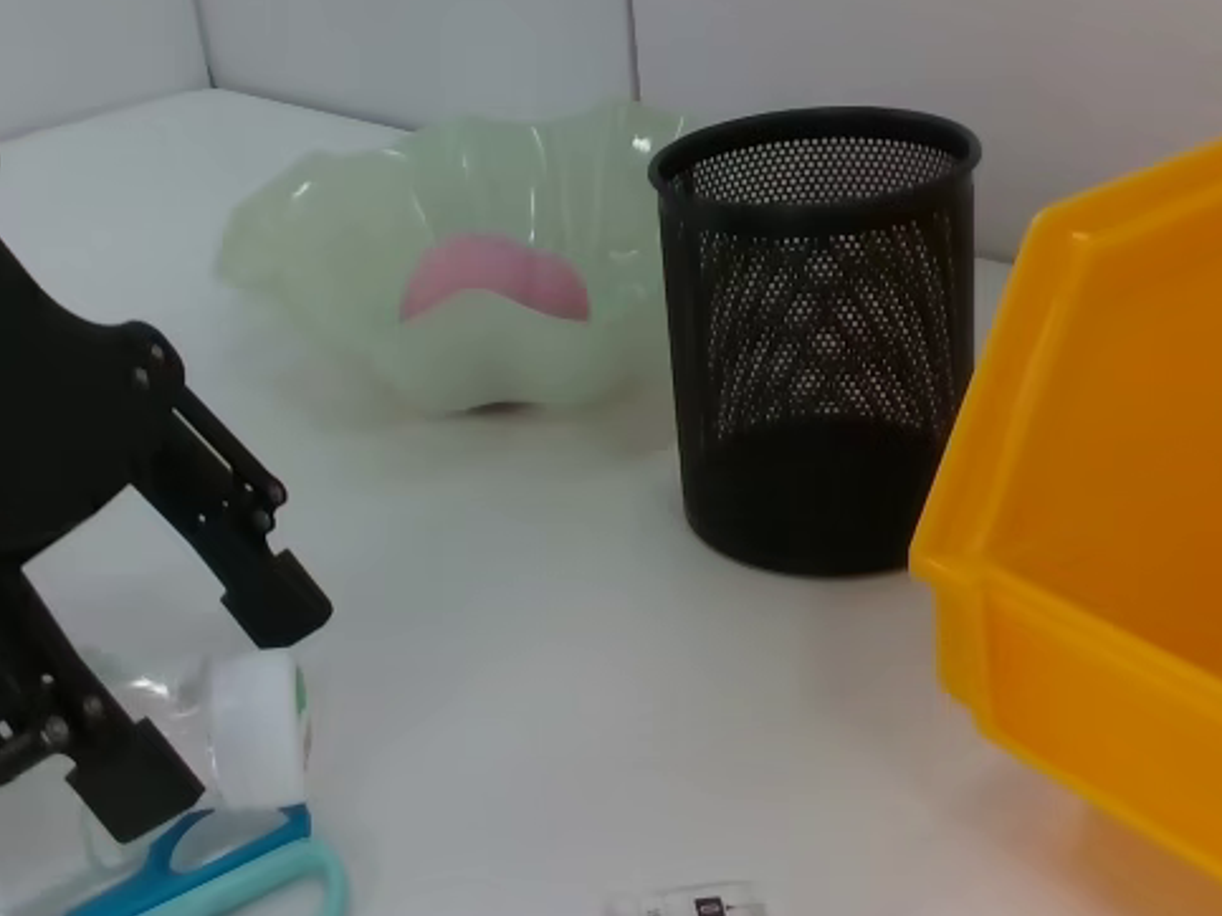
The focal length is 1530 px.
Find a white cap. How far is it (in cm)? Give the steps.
Position in the image: (261, 719)
Edges: (252, 651), (264, 805)
Apparent size = sqrt((264 - 252)^2 + (805 - 651)^2) = 154 px
Physical size: about 3.1 cm
Depth = focal length * physical size / apparent size = 1530 * 3.1 / 154 = 30.8 cm
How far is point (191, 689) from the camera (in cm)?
31.9
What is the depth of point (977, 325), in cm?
52.8
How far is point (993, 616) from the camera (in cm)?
28.7
